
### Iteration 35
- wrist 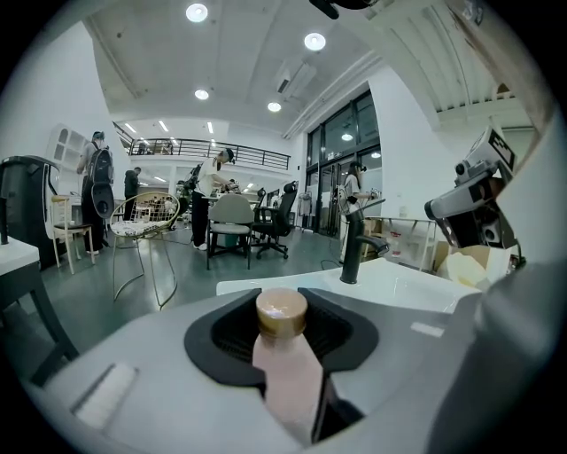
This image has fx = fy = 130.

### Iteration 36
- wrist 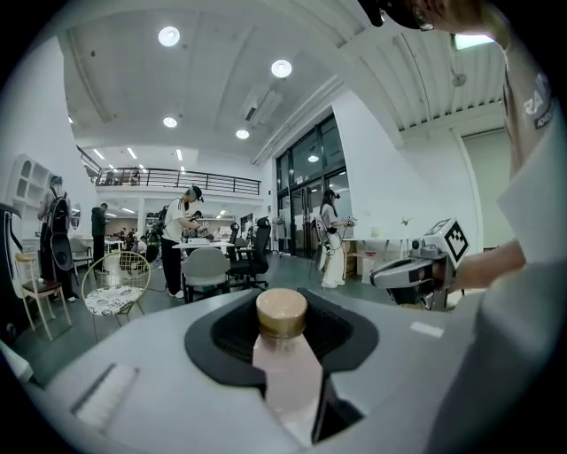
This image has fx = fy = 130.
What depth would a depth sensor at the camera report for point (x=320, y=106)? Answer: 3.42 metres
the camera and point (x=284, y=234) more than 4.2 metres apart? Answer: Yes
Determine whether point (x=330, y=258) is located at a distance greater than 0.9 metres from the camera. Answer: Yes
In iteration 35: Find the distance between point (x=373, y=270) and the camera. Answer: 0.37 metres
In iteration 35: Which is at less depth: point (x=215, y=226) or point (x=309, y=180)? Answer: Point (x=215, y=226)
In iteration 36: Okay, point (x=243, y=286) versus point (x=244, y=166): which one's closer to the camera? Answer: Point (x=243, y=286)
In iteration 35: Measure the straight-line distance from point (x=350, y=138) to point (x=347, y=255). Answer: 4.87 metres
